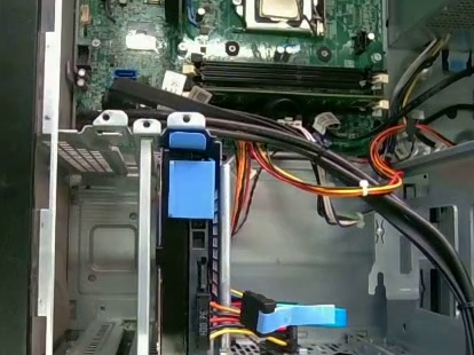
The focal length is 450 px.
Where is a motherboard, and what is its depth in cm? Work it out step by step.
Position in the image: (255, 22)
Edges: (77, 33), (381, 33)
Apparent size = 381 − 77 = 304 px
True size ≈ 24.3 cm
Distance from the camera = focal length × true size / apparent size = 450 × 24.3 / 304 = 36.0 cm
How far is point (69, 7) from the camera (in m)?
0.32
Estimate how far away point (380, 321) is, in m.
0.37
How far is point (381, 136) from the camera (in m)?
0.33
